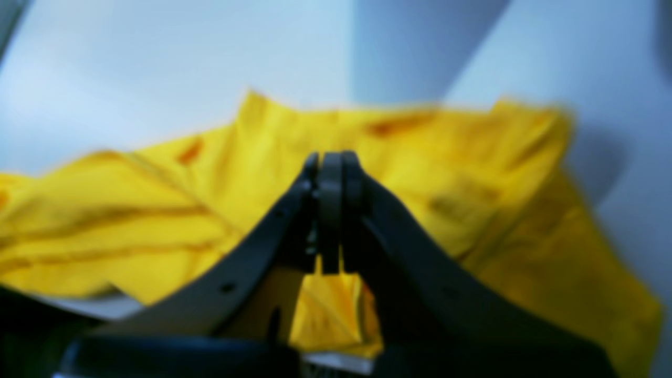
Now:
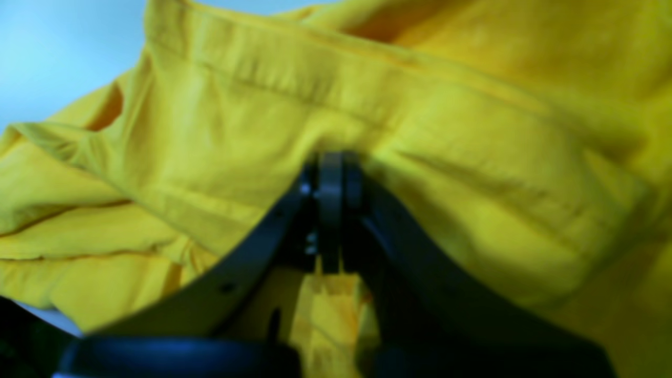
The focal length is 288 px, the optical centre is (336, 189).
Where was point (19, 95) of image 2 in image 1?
[83, 119]
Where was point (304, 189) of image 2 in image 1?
on the gripper
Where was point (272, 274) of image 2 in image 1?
on the gripper
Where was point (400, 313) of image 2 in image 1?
on the gripper
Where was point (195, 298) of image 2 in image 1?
on the gripper
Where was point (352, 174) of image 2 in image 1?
on the gripper
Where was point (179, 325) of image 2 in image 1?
on the gripper
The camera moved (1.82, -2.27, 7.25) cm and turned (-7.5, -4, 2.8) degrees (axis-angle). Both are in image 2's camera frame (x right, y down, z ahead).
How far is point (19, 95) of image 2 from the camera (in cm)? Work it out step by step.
Match in image 1: (83, 119)
Lens distortion: too large to triangulate
Estimated depth ≈ 24.9 cm
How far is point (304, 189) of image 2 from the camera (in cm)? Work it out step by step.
Match in image 1: it moves with the camera, so can't triangulate
Estimated depth ≈ 9.5 cm
